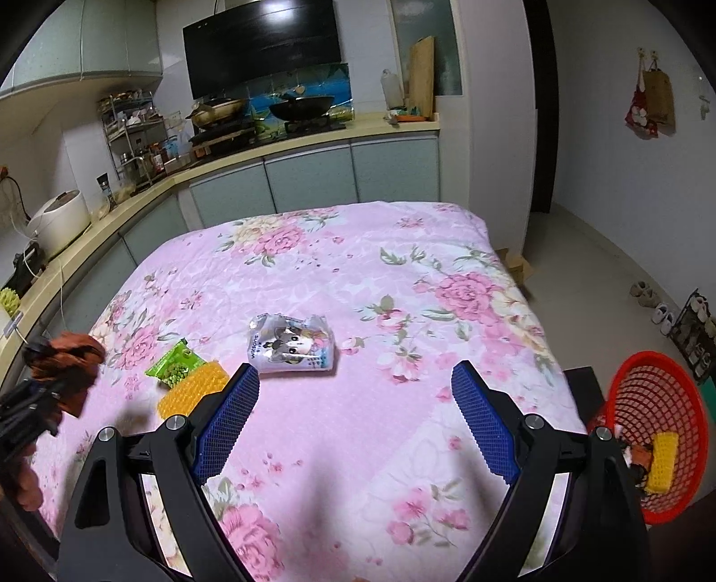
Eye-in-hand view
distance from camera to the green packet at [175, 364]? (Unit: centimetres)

22.3 centimetres

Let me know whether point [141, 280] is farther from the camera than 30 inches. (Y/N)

N

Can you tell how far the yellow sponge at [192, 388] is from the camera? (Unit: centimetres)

19.7 centimetres

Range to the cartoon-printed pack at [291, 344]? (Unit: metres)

0.230 metres

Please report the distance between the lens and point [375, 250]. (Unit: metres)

0.367 metres

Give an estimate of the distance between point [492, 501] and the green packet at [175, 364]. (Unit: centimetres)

29.0 centimetres

